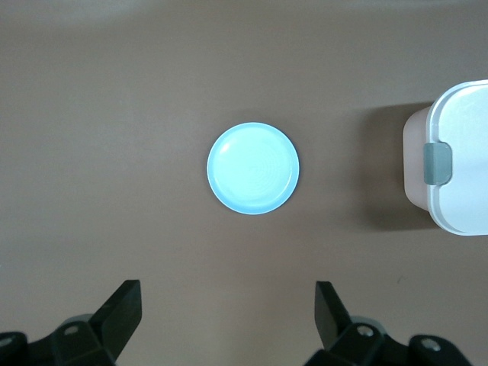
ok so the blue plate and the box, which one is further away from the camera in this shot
the blue plate
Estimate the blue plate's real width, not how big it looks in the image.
18.9 centimeters
